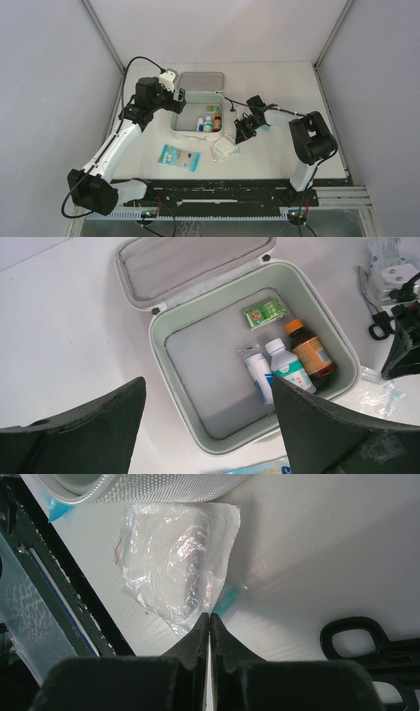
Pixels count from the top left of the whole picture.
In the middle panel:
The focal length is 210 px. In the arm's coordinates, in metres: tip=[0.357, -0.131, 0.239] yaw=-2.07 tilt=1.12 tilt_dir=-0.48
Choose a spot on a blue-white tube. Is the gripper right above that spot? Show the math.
Blue-white tube: pixel (260, 373)
Where the gripper would land: (217, 397)
Gap right in the image ≈ 0.069 m
Gap up in the image ≈ 0.035 m
Image right, in the arm's axes = (cos(yaw), sin(yaw)) = (cos(-2.07), sin(-2.07)) = (-0.479, -0.878)
Image up, in the arm's axes = (-sin(yaw), cos(yaw)) = (0.878, -0.479)
Move = gap right * image right + gap up * image up = 0.069 * (-0.479, -0.878) + 0.035 * (0.878, -0.479) = (-0.002, -0.077) m
New position = tip + move = (0.357, -0.131) + (-0.002, -0.077) = (0.355, -0.208) m
Distance to move = sqrt((-0.002)^2 + (-0.077)^2) = 0.077 m
Lined up (within 0.02 m)? 0.077 >= 0.02, so no
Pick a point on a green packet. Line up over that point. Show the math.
Green packet: pixel (266, 313)
Where the gripper would land: (217, 397)
Gap right in the image ≈ 0.086 m
Gap up in the image ≈ 0.139 m
Image right, in the arm's axes = (cos(yaw), sin(yaw)) = (cos(-2.07), sin(-2.07)) = (-0.479, -0.878)
Image up, in the arm's axes = (-sin(yaw), cos(yaw)) = (0.878, -0.479)
Move = gap right * image right + gap up * image up = 0.086 * (-0.479, -0.878) + 0.139 * (0.878, -0.479) = (0.081, -0.142) m
New position = tip + move = (0.357, -0.131) + (0.081, -0.142) = (0.438, -0.273) m
Distance to move = sqrt(0.081^2 + (-0.142)^2) = 0.163 m
Lined up before moving (within 0.02 m)? 0.163 >= 0.02, so no
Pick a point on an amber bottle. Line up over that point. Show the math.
Amber bottle: pixel (309, 353)
Where the gripper would land: (217, 397)
Gap right in the image ≈ 0.145 m
Gap up in the image ≈ 0.063 m
Image right, in the arm's axes = (cos(yaw), sin(yaw)) = (cos(-2.07), sin(-2.07)) = (-0.479, -0.878)
Image up, in the arm's axes = (-sin(yaw), cos(yaw)) = (0.878, -0.479)
Move = gap right * image right + gap up * image up = 0.145 * (-0.479, -0.878) + 0.063 * (0.878, -0.479) = (-0.014, -0.157) m
New position = tip + move = (0.357, -0.131) + (-0.014, -0.157) = (0.343, -0.288) m
Distance to move = sqrt((-0.014)^2 + (-0.157)^2) = 0.158 m
Lined up before moving (within 0.02 m)? 0.158 >= 0.02, so no
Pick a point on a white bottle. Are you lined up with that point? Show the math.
White bottle: pixel (290, 368)
Where the gripper would land: (217, 397)
Gap right in the image ≈ 0.111 m
Gap up in the image ≈ 0.040 m
Image right, in the arm's axes = (cos(yaw), sin(yaw)) = (cos(-2.07), sin(-2.07)) = (-0.479, -0.878)
Image up, in the arm's axes = (-sin(yaw), cos(yaw)) = (0.878, -0.479)
Move = gap right * image right + gap up * image up = 0.111 * (-0.479, -0.878) + 0.040 * (0.878, -0.479) = (-0.018, -0.117) m
New position = tip + move = (0.357, -0.131) + (-0.018, -0.117) = (0.339, -0.248) m
Distance to move = sqrt((-0.018)^2 + (-0.117)^2) = 0.118 m
Lined up (within 0.02 m)? 0.118 >= 0.02, so no
